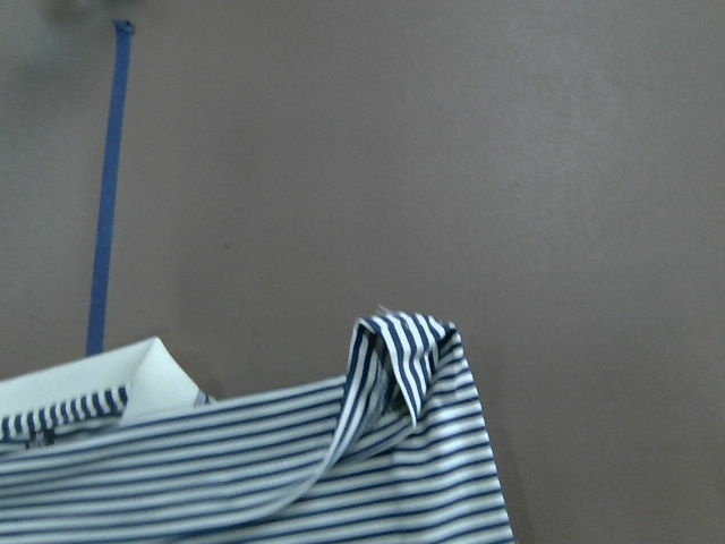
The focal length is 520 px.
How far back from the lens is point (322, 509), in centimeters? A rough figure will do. 22 cm
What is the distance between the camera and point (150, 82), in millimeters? 317 mm
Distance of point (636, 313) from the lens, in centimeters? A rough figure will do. 23 cm
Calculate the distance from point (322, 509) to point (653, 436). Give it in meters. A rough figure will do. 0.14 m
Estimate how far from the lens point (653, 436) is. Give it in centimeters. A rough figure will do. 22 cm
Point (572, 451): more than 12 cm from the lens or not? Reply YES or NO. YES
